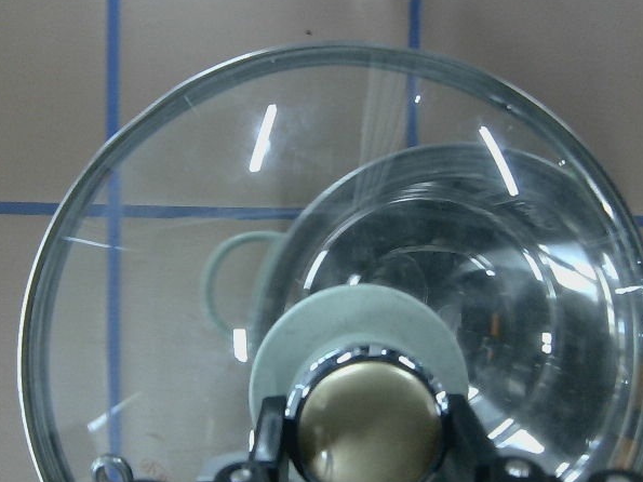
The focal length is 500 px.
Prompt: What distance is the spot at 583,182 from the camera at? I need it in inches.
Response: 8.2 inches

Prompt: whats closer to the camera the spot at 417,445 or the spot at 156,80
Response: the spot at 417,445

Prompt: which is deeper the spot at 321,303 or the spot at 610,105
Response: the spot at 610,105

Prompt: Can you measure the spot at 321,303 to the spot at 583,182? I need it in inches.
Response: 4.9 inches

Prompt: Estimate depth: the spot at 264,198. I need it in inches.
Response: 16.1 inches

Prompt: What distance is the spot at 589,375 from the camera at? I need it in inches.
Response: 8.6 inches

